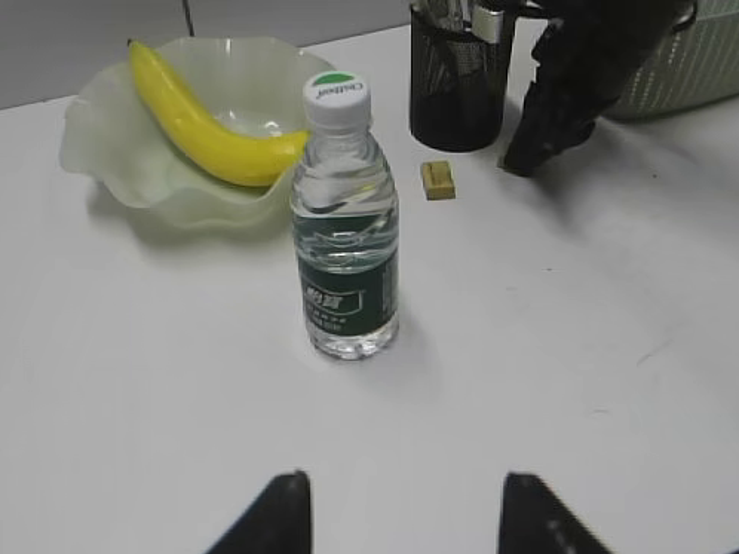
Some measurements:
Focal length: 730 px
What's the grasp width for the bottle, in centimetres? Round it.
6 centimetres

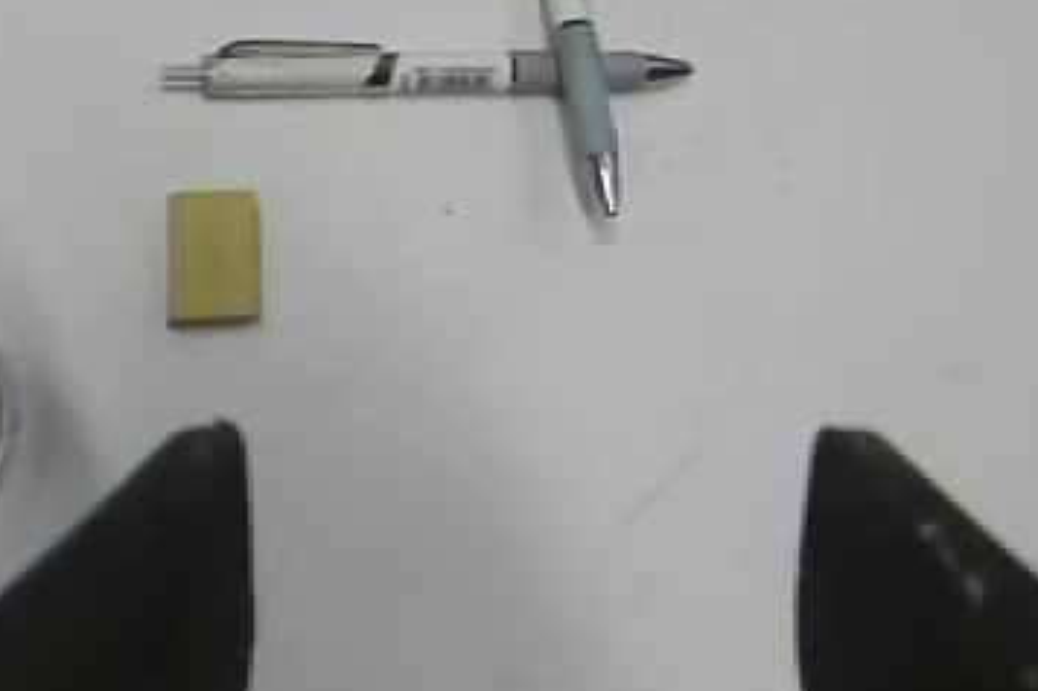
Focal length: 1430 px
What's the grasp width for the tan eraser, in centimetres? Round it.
2 centimetres

